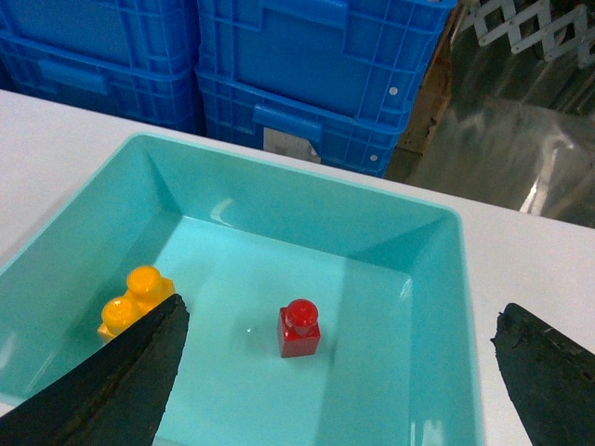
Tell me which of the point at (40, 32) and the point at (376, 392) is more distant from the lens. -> point at (40, 32)
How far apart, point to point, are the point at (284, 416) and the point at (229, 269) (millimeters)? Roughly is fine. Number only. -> 152
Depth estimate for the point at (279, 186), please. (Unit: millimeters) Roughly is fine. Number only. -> 364
